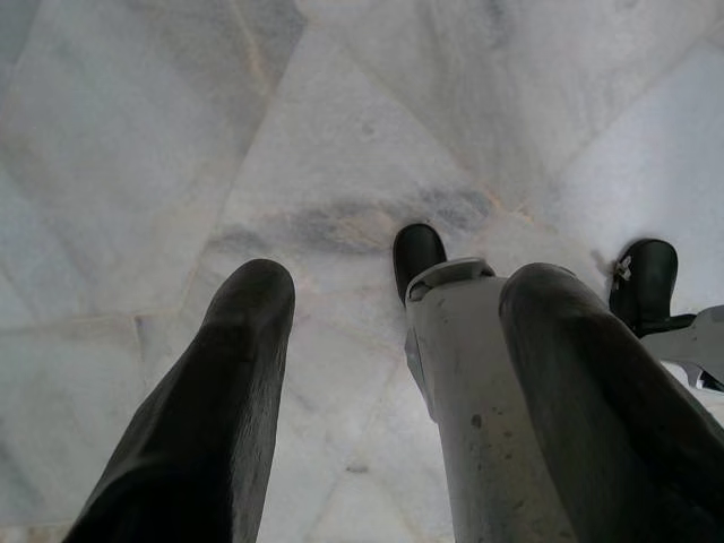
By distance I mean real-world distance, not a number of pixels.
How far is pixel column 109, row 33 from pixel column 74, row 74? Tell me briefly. It's about 73mm.
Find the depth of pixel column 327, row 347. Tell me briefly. That's 643mm.
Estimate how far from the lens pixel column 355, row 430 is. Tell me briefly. Around 659mm.
